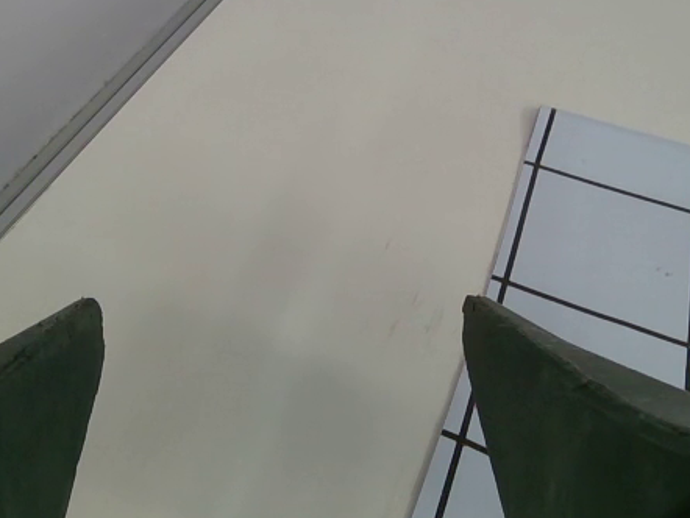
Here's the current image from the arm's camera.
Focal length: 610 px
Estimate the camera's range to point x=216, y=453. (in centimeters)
It's roughly 24.3 centimeters from the lens.
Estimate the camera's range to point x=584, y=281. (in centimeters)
It's roughly 30.3 centimeters from the lens.
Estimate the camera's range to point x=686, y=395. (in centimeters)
It's roughly 9.4 centimeters from the lens.
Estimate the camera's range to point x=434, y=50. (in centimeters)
It's roughly 40.2 centimeters from the lens.
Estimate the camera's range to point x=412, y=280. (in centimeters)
It's roughly 29.7 centimeters from the lens.
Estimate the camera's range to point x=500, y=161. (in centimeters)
It's roughly 34.7 centimeters from the lens.
